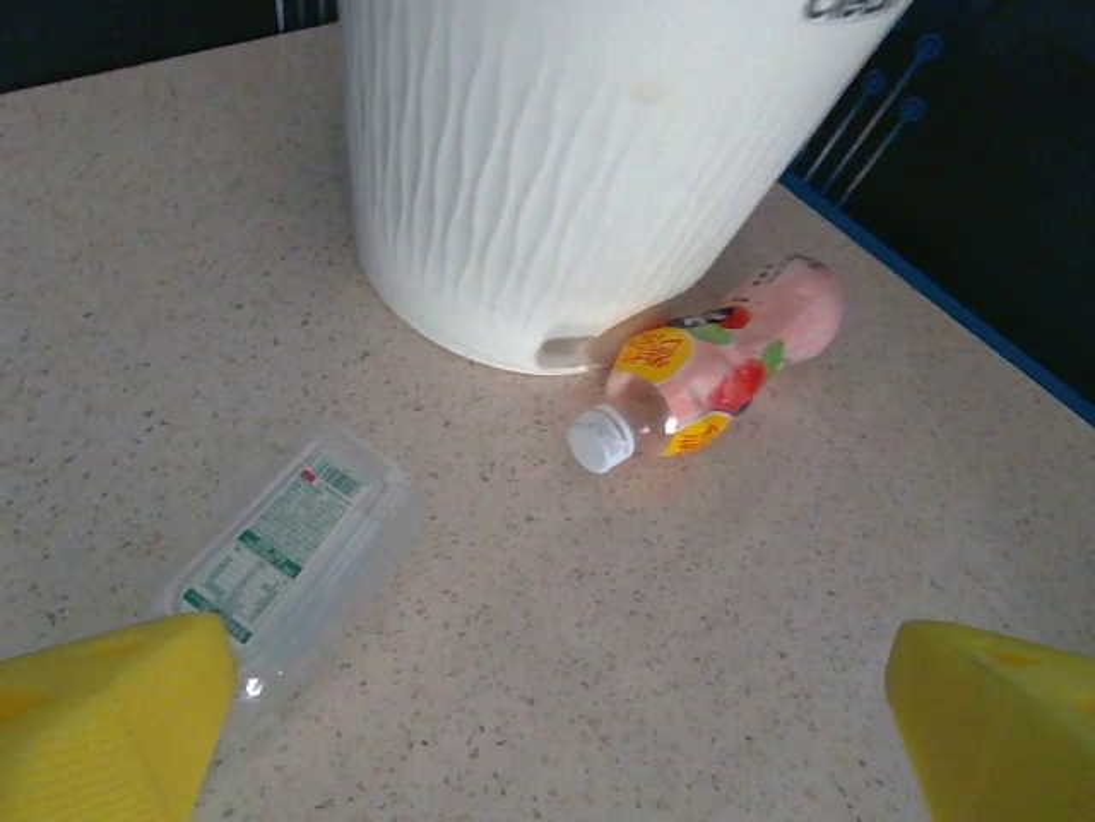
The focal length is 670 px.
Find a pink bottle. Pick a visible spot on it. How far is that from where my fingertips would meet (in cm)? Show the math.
Where the fingertips would meet: at (556, 654), depth ≈ 9.3 cm
Pink bottle: at (686, 375), depth ≈ 33.5 cm
Forward = object depth - fingertip depth = 33.5 - 9.3 = 24.2 cm
Right of the fingertips ≈ 6.9 cm
Down from the fingertips ≈ -5.1 cm
Distance = √(forward² + right² + down²) = √(24.2² + 6.9² + (-5.1)²) = 25.7 cm
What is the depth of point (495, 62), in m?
0.233
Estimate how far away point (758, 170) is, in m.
0.294
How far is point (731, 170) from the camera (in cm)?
27.9
